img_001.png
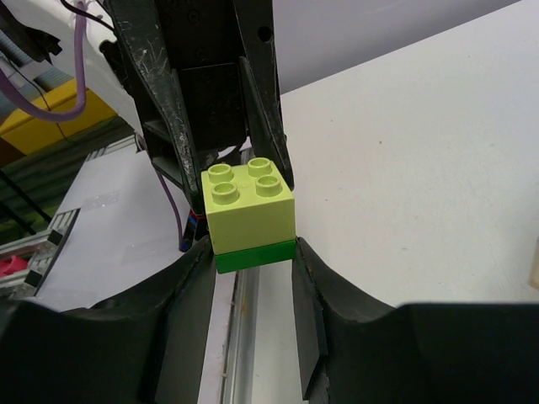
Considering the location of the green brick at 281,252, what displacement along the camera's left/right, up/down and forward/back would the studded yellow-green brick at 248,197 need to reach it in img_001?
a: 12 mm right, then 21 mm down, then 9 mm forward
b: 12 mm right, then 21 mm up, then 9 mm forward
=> a: 12 mm right, then 21 mm down, then 9 mm forward
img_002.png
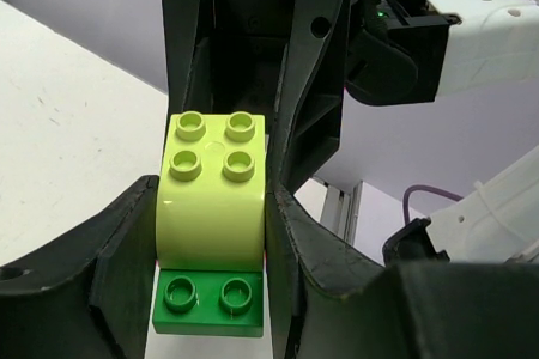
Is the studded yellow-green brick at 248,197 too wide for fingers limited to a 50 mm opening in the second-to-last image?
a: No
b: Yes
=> a: No
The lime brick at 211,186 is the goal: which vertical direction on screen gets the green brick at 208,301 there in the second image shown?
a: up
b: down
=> a: up
